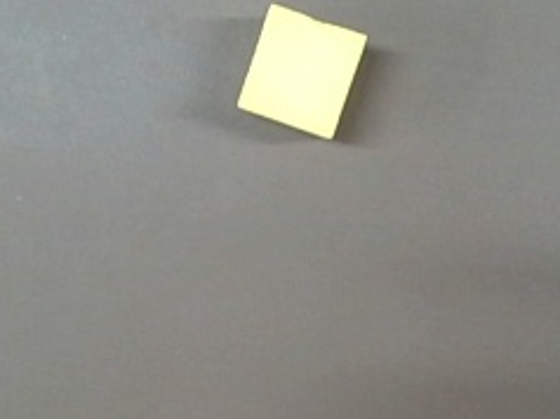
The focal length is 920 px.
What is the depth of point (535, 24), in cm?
58.6
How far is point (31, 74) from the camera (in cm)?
58.4
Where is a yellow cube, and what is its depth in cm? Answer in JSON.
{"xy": [302, 67], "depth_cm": 53.1}
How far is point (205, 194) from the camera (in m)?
0.600
